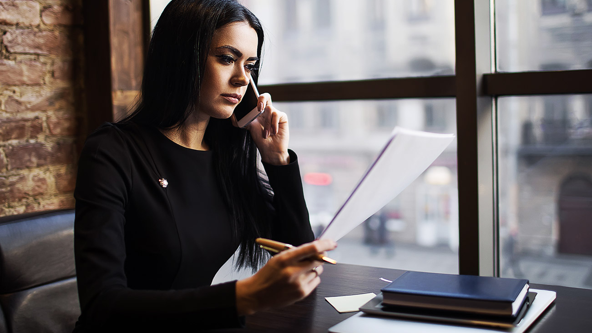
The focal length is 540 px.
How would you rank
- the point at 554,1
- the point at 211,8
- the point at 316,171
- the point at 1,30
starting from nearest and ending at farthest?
the point at 211,8, the point at 554,1, the point at 1,30, the point at 316,171

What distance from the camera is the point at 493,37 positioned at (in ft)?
5.31

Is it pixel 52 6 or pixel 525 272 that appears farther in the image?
pixel 52 6

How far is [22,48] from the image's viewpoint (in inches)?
76.0

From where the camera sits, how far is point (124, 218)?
3.58 ft

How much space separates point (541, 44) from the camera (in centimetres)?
157

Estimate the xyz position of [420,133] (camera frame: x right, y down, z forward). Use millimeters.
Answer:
(195, -52, 847)

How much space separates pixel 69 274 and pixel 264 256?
54cm

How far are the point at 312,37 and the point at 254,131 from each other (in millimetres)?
736

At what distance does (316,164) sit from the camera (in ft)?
7.13

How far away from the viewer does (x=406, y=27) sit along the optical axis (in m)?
1.84

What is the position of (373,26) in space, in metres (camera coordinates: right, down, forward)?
(0.28, -0.50, 1.92)

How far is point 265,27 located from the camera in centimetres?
217

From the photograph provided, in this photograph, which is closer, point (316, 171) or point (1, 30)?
point (1, 30)

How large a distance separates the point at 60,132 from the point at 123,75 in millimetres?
319

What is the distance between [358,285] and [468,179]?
559mm

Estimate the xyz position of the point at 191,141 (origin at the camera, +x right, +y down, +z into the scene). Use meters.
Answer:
(-0.27, -0.06, 1.39)

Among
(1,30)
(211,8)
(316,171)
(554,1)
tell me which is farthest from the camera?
(316,171)

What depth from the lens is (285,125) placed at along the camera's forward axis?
4.79 ft

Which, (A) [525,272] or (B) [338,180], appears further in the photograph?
(B) [338,180]

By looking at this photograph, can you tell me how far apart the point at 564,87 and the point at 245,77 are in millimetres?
856

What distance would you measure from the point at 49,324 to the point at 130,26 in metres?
1.22

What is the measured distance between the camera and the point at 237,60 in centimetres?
132
